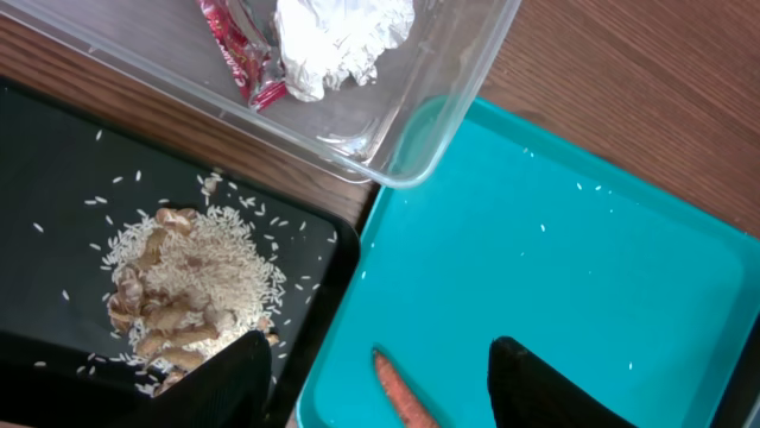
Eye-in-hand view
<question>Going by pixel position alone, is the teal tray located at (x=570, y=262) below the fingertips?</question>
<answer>No.</answer>
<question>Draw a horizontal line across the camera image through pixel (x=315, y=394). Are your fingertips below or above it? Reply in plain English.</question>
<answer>In the camera image, the fingertips are above pixel (x=315, y=394).</answer>
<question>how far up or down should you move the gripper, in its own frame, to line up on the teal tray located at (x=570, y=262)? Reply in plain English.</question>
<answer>It's 11.5 centimetres down.</answer>
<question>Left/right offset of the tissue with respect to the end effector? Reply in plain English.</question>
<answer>2.6 centimetres to the left, roughly.</answer>
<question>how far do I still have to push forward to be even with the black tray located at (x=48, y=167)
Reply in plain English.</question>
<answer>15.9 centimetres.</answer>
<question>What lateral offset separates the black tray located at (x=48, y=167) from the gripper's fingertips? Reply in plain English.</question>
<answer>Maybe 21.1 centimetres to the left.</answer>
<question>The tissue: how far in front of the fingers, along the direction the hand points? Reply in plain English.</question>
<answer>Approximately 19.7 centimetres.</answer>
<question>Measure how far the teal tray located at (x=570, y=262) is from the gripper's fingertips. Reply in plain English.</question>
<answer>29.9 centimetres, roughly.</answer>
